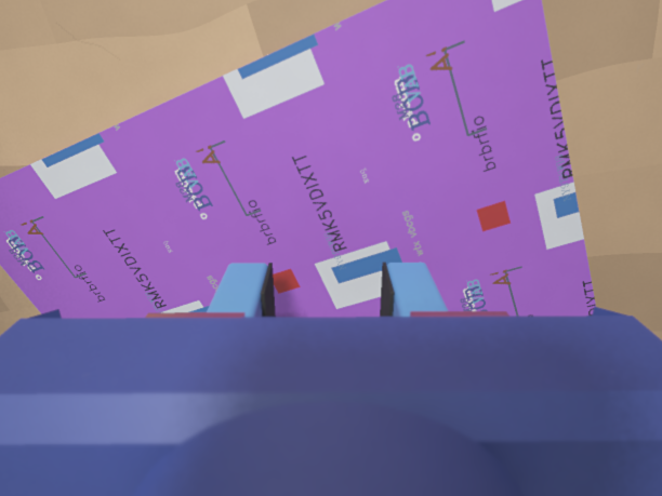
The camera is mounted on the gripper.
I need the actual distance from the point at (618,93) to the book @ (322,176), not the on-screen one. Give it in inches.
3.8
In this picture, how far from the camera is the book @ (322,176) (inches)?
5.9
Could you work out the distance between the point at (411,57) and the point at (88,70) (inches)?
4.3
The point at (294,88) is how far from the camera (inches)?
5.4
